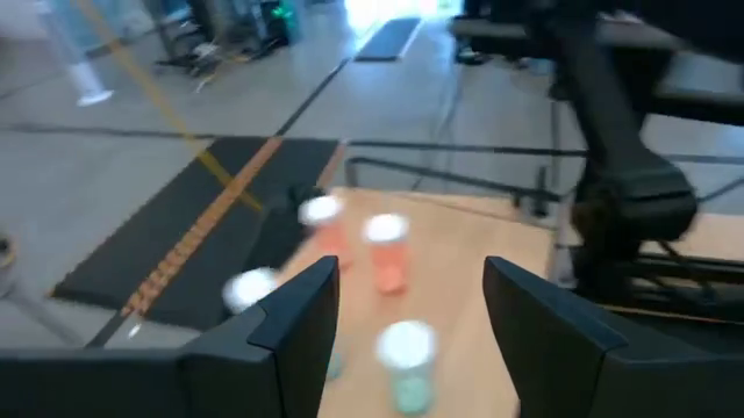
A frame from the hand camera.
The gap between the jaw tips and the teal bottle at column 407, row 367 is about 8.6 centimeters.
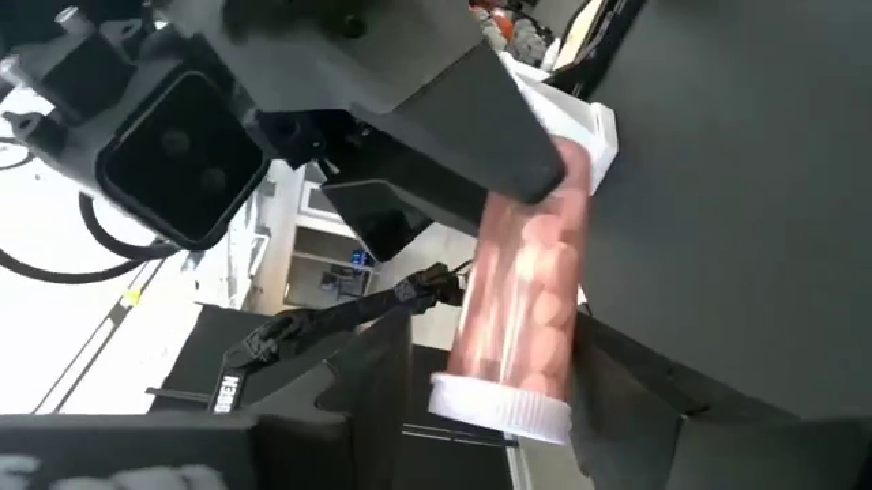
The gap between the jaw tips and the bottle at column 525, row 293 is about 2.8 centimeters.
